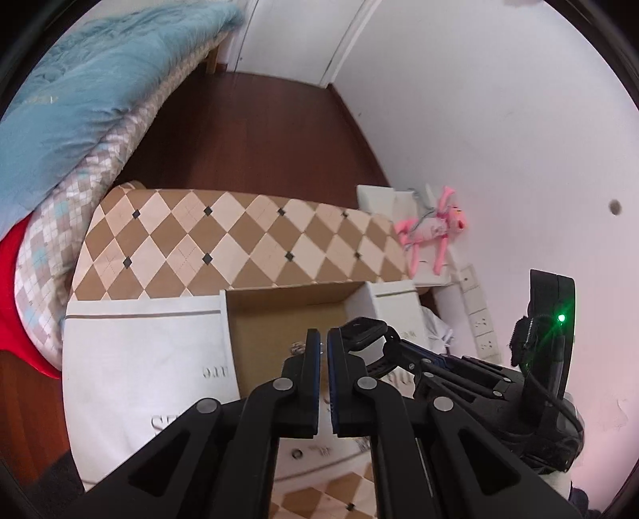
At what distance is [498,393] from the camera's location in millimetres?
114

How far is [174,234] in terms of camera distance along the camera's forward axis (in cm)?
30.5

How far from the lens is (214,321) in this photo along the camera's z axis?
28.1 cm

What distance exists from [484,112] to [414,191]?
0.485 meters

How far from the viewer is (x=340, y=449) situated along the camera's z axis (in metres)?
0.260

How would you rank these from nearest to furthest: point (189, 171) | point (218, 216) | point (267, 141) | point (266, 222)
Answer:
point (218, 216) → point (266, 222) → point (189, 171) → point (267, 141)

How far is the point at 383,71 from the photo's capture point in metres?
1.148

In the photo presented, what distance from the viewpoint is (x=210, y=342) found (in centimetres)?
26.6

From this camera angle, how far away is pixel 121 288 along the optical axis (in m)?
0.241

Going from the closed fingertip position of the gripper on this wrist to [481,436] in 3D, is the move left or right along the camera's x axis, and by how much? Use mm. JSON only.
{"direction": "right", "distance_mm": 47}

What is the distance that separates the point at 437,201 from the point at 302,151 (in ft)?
2.479

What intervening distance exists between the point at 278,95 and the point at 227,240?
67.91 inches

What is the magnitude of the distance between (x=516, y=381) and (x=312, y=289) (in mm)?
236

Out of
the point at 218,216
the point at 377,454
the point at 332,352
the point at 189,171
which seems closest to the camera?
the point at 377,454

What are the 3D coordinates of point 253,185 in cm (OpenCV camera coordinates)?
(-29.6, -37.3, 99.7)

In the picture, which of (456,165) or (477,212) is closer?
(477,212)

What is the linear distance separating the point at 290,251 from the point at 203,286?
0.140 meters

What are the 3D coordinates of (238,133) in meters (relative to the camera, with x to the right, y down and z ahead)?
(-0.446, -0.744, 1.116)

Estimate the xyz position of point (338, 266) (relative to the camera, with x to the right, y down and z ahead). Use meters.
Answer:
(0.027, -0.008, 0.390)

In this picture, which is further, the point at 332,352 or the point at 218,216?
the point at 218,216

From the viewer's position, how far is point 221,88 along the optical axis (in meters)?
1.295

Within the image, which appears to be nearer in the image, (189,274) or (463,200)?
(189,274)

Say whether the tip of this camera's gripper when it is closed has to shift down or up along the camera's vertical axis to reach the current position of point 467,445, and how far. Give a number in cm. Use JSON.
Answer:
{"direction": "down", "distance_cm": 1.7}

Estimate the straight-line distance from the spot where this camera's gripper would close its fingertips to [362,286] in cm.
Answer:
19.1

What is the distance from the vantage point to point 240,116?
1.195 metres

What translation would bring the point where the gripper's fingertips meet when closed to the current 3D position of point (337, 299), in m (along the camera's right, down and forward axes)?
(0.023, 0.004, 0.209)

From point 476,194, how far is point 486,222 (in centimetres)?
11.5
